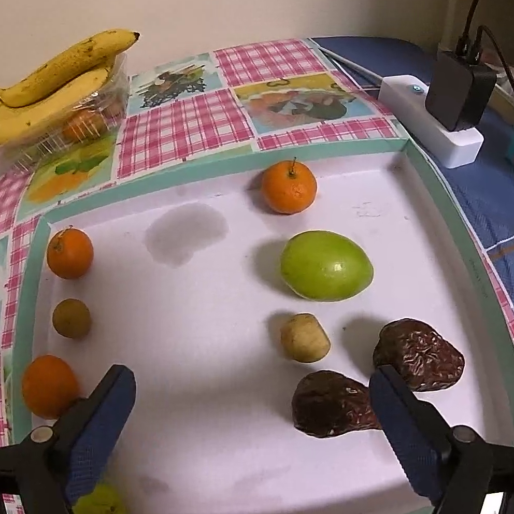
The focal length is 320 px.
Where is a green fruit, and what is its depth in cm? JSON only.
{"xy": [322, 266], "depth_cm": 15.6}
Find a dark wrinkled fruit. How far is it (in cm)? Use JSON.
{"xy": [411, 345], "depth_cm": 13.5}
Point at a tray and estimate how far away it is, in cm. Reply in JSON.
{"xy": [183, 291], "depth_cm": 19.5}
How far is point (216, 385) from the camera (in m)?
0.168
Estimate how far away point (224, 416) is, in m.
0.160
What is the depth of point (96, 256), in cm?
21.5
